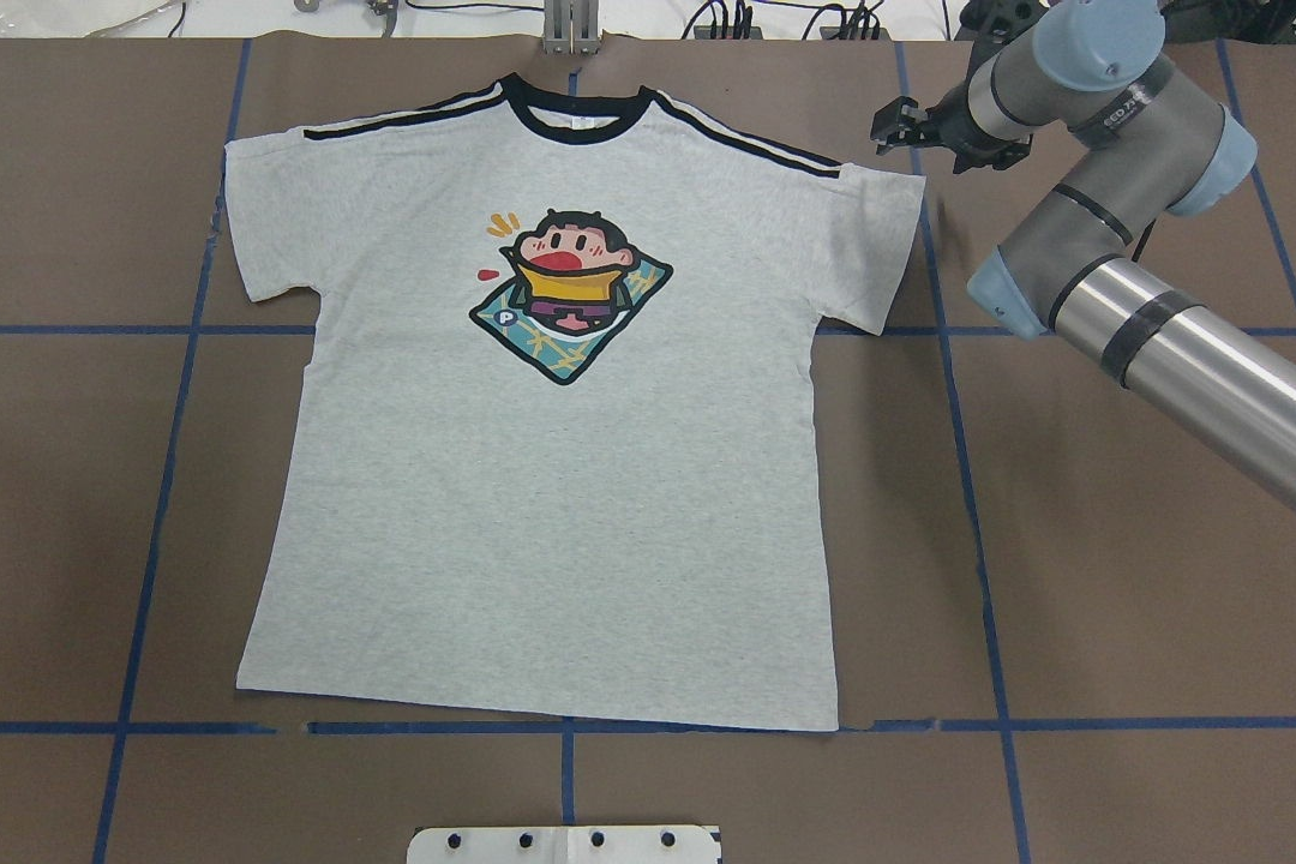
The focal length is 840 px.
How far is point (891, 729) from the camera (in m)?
0.762
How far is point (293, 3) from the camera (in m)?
1.197
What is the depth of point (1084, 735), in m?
0.762
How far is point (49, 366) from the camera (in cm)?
87.9
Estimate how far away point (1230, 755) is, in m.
0.760
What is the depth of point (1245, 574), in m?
0.820
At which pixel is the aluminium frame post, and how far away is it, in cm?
(570, 25), 99.0 cm
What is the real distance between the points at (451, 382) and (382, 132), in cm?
32.9
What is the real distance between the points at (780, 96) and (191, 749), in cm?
94.3
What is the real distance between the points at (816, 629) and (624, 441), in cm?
25.9
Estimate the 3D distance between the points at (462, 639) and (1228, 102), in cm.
110.3
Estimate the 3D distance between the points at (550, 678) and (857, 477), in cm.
36.4
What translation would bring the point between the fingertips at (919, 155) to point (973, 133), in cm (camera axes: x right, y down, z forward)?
-1.2, 3.2, -15.6
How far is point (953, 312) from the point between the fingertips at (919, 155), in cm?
17.8
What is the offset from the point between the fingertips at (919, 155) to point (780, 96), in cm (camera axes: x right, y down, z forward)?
-13.2, -10.2, 9.4
